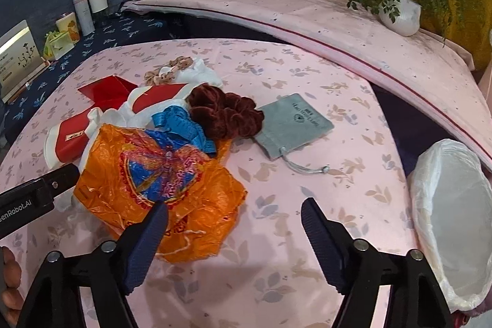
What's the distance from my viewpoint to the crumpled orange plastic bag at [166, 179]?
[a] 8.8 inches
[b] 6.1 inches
b
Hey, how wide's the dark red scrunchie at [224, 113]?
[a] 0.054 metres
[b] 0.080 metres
b
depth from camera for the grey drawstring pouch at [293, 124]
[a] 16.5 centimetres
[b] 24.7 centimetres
b
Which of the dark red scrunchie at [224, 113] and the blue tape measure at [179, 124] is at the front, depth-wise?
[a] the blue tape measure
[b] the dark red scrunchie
a
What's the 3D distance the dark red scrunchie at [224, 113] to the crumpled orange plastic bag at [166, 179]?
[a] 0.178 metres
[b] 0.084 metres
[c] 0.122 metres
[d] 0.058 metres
b
